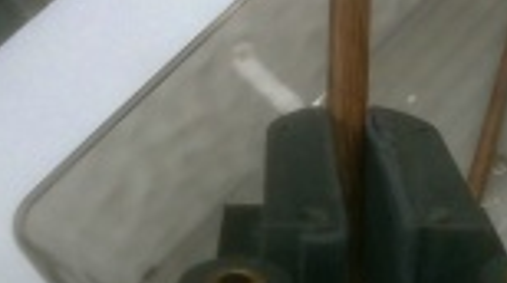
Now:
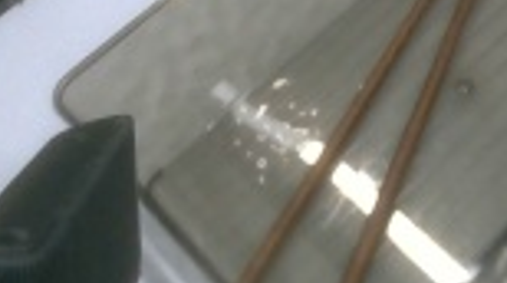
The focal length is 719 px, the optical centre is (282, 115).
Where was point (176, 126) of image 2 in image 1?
[165, 222]
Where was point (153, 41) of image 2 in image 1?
[131, 140]
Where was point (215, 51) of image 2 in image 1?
[207, 134]
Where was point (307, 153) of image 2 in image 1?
hidden
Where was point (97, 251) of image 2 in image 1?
on the gripper
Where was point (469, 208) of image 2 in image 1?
out of view
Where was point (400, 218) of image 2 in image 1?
out of view
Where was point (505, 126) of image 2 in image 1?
out of view
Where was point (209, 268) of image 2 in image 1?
out of view
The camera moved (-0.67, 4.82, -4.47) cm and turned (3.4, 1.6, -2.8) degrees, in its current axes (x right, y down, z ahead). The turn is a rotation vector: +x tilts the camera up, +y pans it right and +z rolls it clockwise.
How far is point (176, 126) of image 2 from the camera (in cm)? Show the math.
In image 1: (165, 222)
Lens distortion: small
With the camera's turn undone = (165, 222) rotated by (-3.4, -1.6, 2.8) degrees = (137, 260)
Parallax in y = 260 - 126 = 134 px
Pixels from centre = 260 - 115 = 145 px
Depth = (focal length × move down - pixels from centre × move ahead) / parallax = (719 × 4.82 - 145 × (-4.47)) / 134 = (3465.58 - (-648.15)) / 134 = 4113.73 / 134 = 30.7 cm
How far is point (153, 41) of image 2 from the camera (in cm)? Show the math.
In image 1: (131, 140)
Lens distortion: small
With the camera's turn undone = (131, 140) rotated by (-3.4, -1.6, 2.8) degrees = (107, 175)
Parallax in y = 175 - 41 = 134 px
Pixels from centre = 175 - 115 = 60 px
Depth = (focal length × move down - pixels from centre × move ahead) / parallax = (719 × 4.82 - 60 × (-4.47)) / 134 = (3465.58 - (-268.2)) / 134 = 3733.78 / 134 = 27.9 cm
